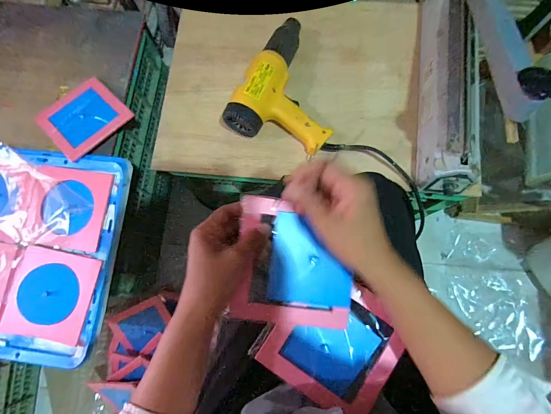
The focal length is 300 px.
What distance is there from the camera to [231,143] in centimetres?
57.3

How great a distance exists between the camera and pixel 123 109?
1.883 ft

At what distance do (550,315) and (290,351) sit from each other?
828 mm

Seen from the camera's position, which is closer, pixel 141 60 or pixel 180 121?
pixel 180 121

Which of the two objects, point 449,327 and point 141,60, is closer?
point 449,327

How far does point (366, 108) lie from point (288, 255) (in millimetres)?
372

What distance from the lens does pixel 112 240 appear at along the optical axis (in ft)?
1.74

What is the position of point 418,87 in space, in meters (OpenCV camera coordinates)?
(0.274, -0.227, 0.569)

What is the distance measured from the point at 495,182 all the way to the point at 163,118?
872 millimetres

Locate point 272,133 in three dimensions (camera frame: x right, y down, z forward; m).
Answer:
(-0.005, -0.139, 0.567)

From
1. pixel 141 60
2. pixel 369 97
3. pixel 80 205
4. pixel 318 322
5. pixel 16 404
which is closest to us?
pixel 318 322

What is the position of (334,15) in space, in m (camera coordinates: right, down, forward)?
(0.118, -0.387, 0.602)

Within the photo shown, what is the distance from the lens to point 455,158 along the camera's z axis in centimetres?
45.8

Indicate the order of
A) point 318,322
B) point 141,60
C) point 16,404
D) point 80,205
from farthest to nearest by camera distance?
point 16,404 → point 141,60 → point 80,205 → point 318,322

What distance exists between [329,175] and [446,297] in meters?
0.70

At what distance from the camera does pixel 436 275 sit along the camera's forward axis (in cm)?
81.1

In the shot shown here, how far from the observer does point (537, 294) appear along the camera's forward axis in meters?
0.77

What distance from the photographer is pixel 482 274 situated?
791mm

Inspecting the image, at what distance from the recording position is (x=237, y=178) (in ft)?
1.86

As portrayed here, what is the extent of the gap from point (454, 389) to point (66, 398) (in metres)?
0.93

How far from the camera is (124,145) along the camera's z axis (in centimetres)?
64.5

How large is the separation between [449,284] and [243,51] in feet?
2.52

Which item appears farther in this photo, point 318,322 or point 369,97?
point 369,97
